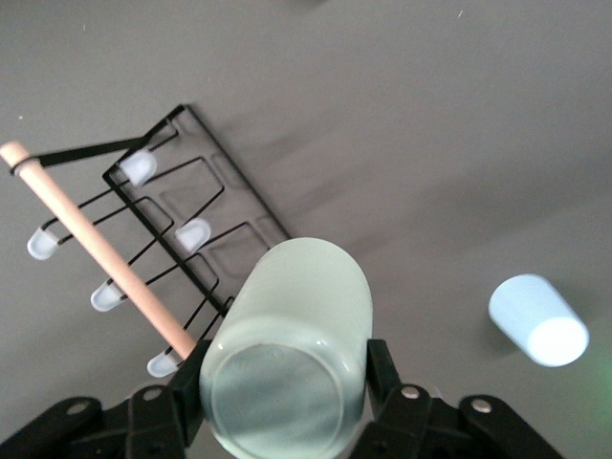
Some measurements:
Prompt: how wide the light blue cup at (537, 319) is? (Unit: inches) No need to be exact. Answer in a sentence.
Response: To fit around the light blue cup at (537, 319), the fingers should spread 3 inches.

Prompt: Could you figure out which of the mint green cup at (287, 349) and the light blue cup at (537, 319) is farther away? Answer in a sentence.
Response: Between the mint green cup at (287, 349) and the light blue cup at (537, 319), the greater distance from the camera belongs to the light blue cup.

